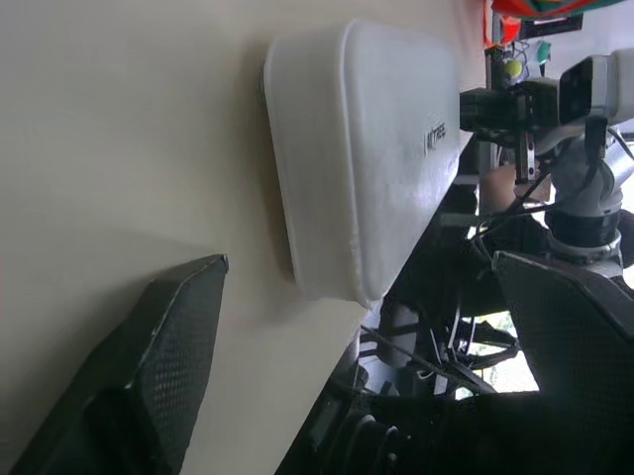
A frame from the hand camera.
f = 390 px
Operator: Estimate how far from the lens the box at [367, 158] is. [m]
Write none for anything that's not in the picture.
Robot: 0.102m.
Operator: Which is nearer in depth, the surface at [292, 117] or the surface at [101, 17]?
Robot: The surface at [101, 17].
